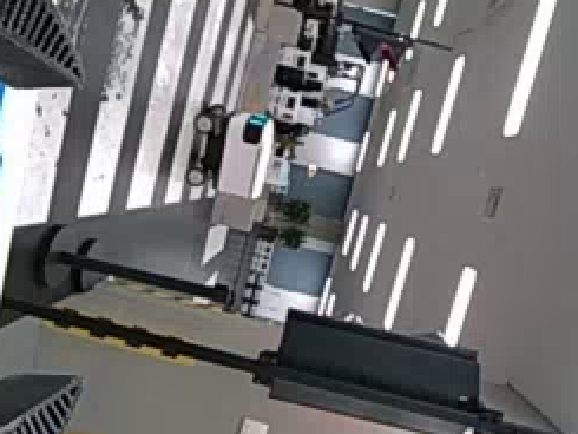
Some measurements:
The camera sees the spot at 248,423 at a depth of 249 centimeters.
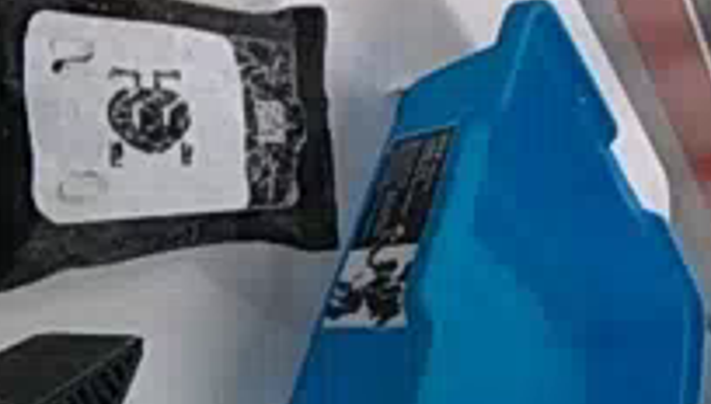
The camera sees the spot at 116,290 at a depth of 24 centimeters.
